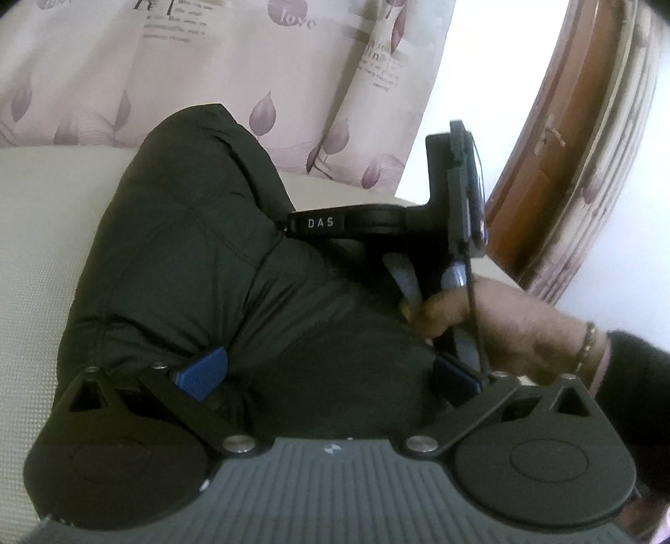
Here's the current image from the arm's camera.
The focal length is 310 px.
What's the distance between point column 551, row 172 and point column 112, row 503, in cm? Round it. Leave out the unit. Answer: 148
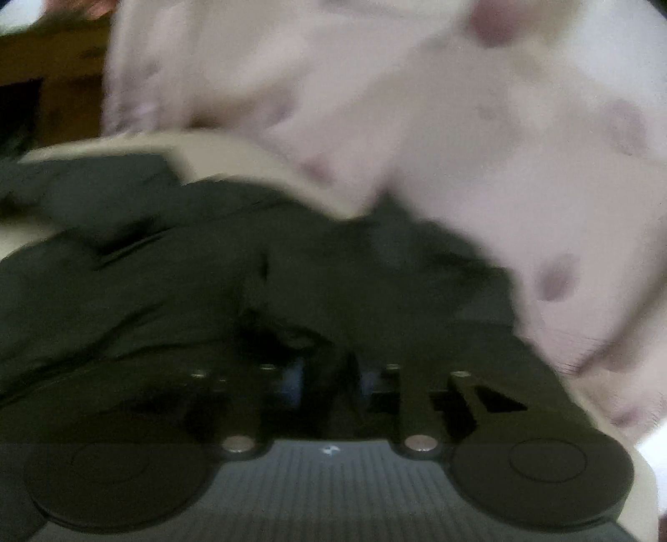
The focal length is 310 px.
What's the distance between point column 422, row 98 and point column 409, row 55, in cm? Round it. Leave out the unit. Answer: 8
